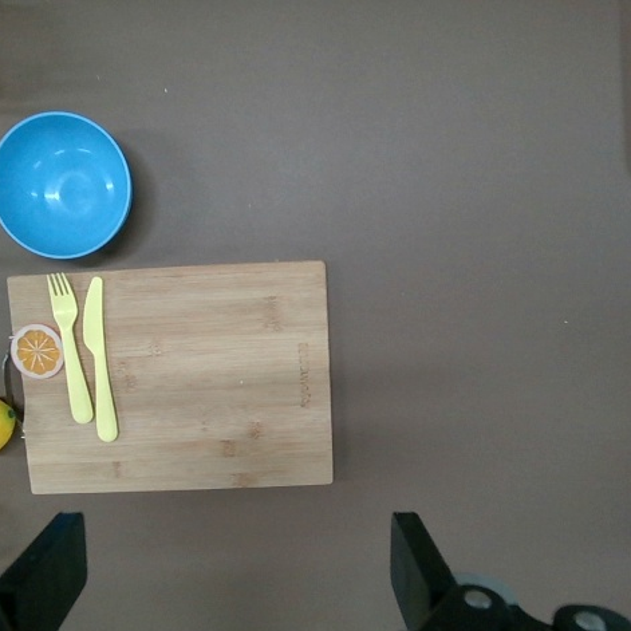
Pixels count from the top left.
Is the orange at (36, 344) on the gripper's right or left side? left
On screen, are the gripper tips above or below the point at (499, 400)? below
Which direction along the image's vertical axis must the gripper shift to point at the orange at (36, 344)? up
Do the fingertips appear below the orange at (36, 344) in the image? yes
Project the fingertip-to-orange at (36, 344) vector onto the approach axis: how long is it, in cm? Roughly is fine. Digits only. 38
